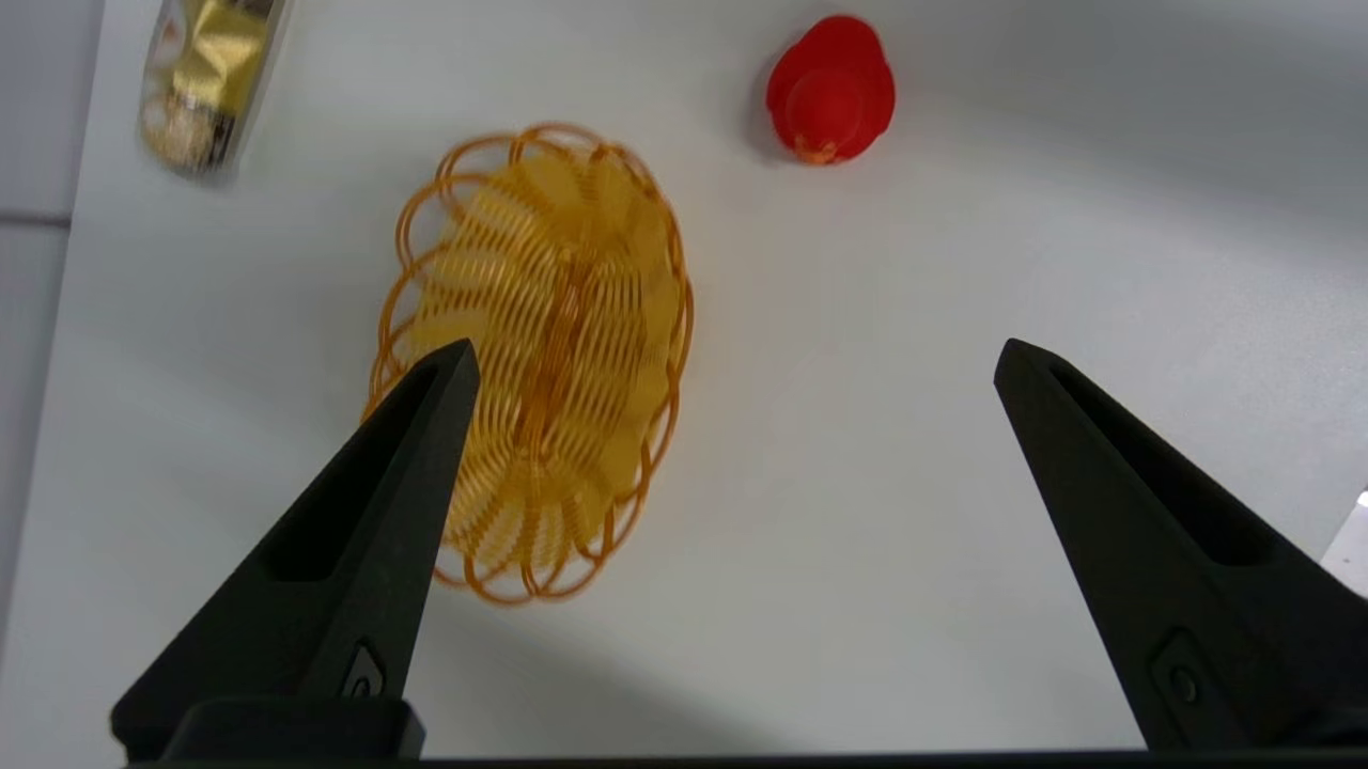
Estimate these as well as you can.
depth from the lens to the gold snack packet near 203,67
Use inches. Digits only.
12
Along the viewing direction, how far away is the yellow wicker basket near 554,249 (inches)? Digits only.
11
